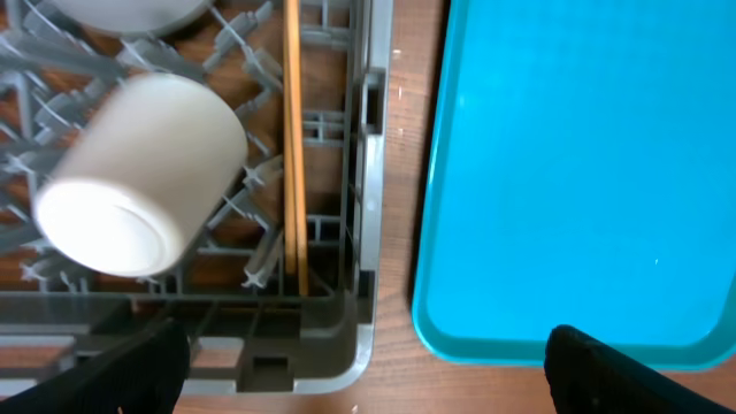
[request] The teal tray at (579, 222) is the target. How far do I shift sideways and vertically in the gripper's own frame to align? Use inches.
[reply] right: 6.7, down: 2.8
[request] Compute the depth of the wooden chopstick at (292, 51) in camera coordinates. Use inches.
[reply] 8.8
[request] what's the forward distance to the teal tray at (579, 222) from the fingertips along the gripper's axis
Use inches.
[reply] 7.7
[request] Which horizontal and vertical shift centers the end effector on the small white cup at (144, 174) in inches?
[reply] left: 3.6, up: 0.7
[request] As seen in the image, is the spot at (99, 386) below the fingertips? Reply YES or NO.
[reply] YES
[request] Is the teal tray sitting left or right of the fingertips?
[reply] right
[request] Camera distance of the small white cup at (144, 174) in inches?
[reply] 5.9
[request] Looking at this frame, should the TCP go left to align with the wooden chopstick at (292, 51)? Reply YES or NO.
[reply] YES
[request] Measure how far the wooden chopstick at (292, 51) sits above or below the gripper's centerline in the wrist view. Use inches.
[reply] up: 2.3
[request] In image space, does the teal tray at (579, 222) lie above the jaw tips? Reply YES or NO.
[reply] YES
